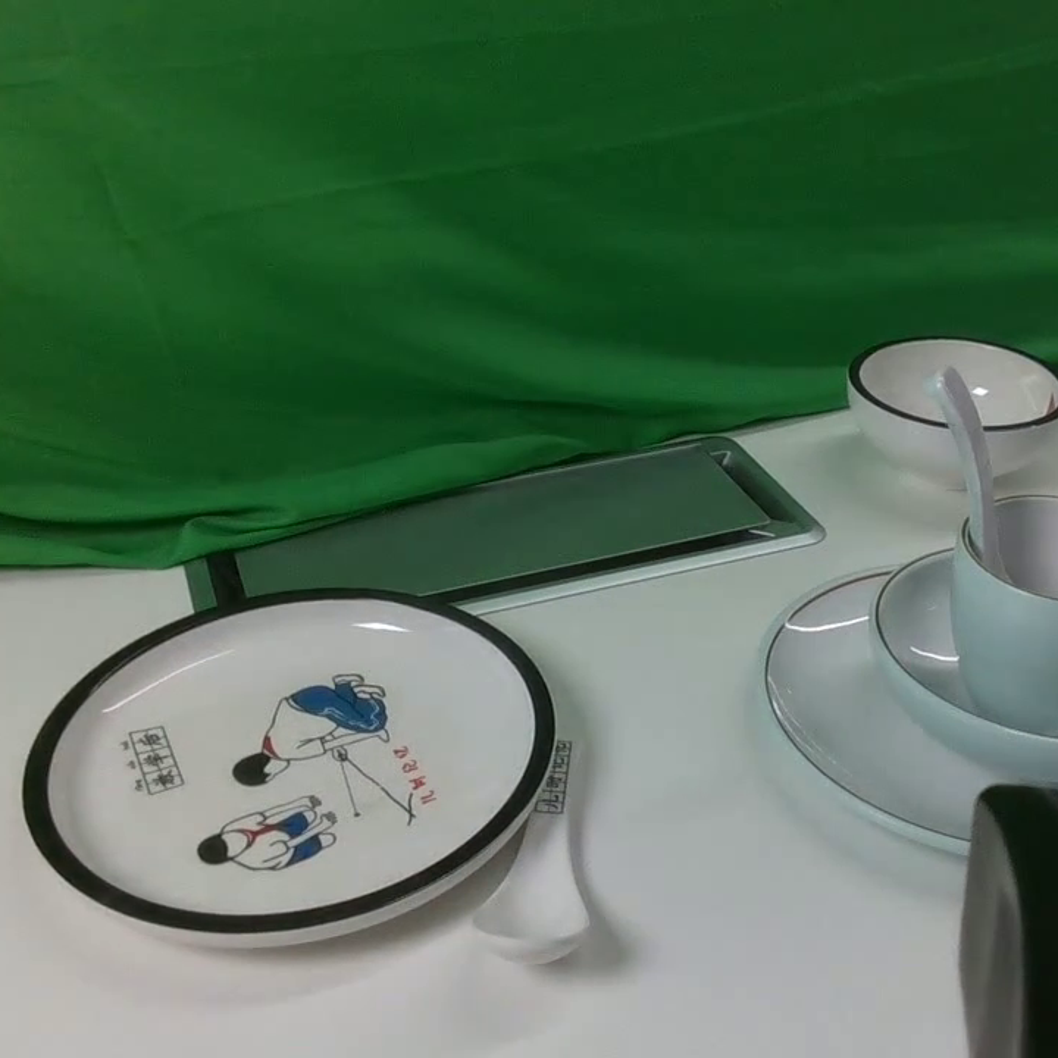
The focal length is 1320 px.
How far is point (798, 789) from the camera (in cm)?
50.7
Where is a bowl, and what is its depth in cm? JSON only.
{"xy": [1019, 387], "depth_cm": 71.0}
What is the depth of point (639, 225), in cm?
68.3
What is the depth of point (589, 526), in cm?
66.1
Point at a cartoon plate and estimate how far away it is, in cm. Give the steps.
Pixel: (287, 769)
Edges: (33, 835), (549, 702)
Size in pixels = sqrt((549 - 33)**2 + (835 - 702)**2) = 533 px
Physical size ~ 18.5 cm
Distance = focal length * physical size / size in pixels = 1320 * 18.5 / 533 = 45.8 cm
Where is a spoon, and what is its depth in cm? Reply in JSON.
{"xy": [529, 920], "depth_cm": 44.3}
